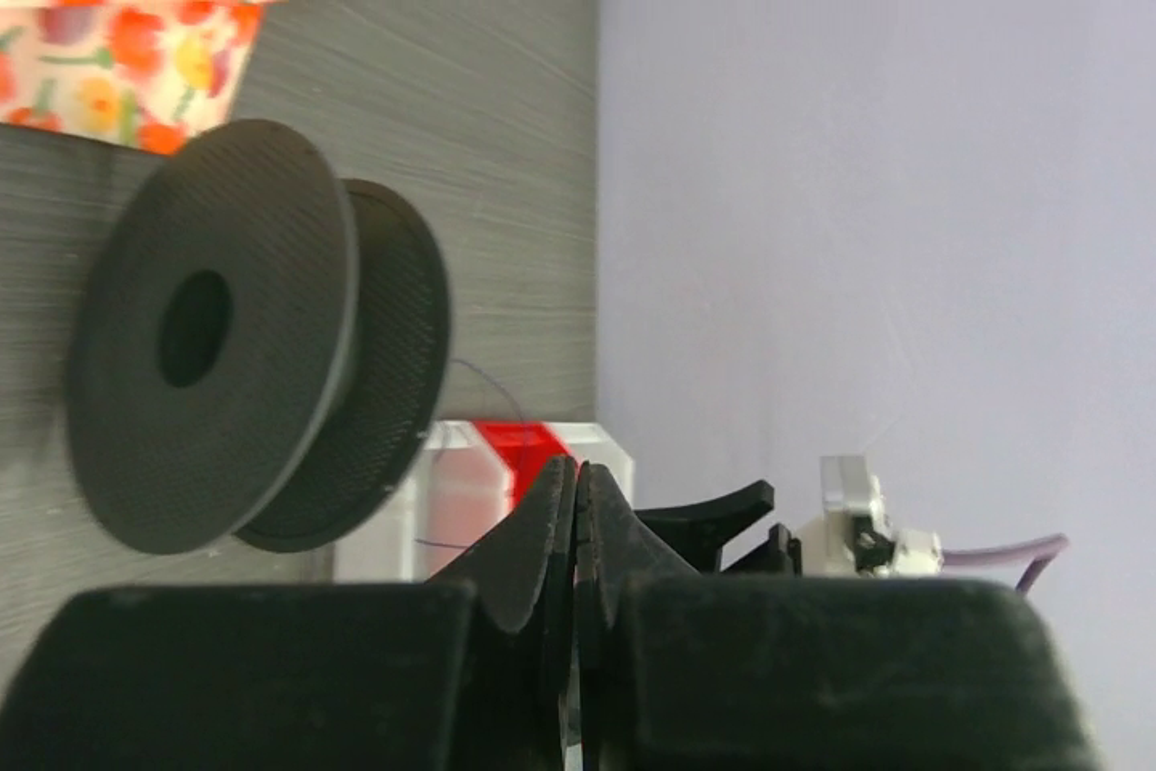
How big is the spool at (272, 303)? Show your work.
Physical size ~ 16.8 cm
Edges: (203, 547), (316, 150)
Apparent size = sqrt((316 - 203)**2 + (547 - 150)**2) = 413 px
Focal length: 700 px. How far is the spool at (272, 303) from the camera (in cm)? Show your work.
Distance from the camera = focal length * physical size / apparent size = 700 * 16.8 / 413 = 28.5 cm
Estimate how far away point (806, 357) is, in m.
0.784
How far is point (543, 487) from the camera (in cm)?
12.2
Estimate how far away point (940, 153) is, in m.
0.707
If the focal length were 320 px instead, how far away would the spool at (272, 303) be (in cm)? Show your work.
Distance from the camera = focal length * physical size / apparent size = 320 * 16.8 / 413 = 13.0 cm
